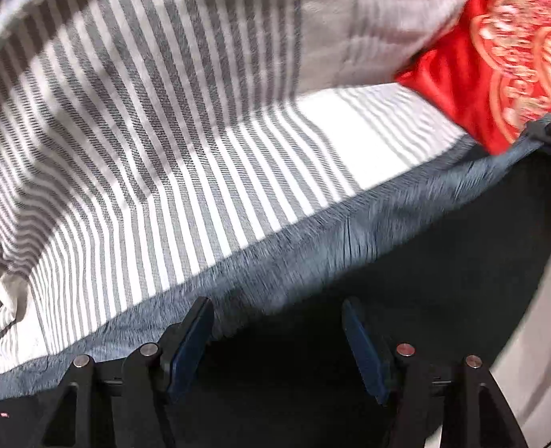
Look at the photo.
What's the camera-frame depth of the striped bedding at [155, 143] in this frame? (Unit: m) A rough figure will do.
roughly 0.16 meters
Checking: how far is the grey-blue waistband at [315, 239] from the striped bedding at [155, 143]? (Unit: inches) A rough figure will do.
roughly 5 inches
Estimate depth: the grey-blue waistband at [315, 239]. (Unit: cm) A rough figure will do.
roughly 15 centimeters
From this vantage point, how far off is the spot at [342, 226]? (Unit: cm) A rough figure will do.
roughly 15 centimeters
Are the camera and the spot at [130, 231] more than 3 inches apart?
yes
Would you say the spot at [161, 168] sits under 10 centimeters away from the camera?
no
